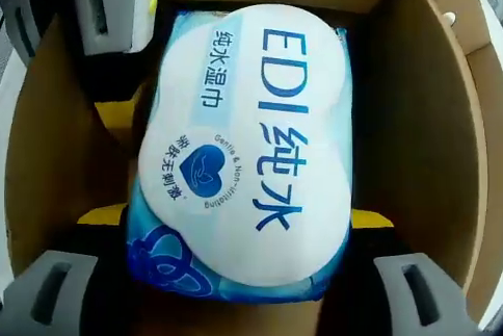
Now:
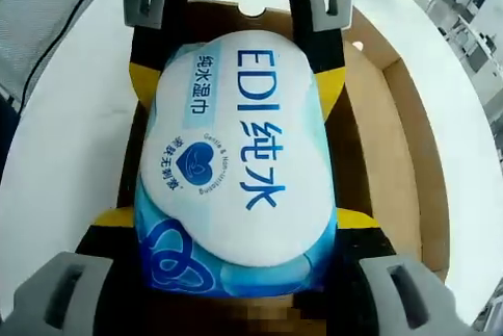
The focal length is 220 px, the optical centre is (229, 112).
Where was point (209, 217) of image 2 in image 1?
moved
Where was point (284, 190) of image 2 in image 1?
moved
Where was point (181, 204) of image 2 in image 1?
moved
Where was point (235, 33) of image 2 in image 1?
moved
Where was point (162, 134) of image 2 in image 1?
moved
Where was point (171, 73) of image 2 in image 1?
moved
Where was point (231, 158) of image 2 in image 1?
moved
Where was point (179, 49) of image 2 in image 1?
moved
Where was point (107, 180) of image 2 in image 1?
hidden
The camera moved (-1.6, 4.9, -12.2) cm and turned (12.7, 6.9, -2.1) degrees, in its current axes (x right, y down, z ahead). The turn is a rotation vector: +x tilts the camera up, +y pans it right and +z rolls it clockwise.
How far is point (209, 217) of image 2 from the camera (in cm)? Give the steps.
Same point in image 1: it moved, so can't triangulate
Estimated depth ≈ 6.4 cm
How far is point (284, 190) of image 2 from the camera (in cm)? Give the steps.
Same point in image 1: it moved, so can't triangulate
Estimated depth ≈ 6.7 cm
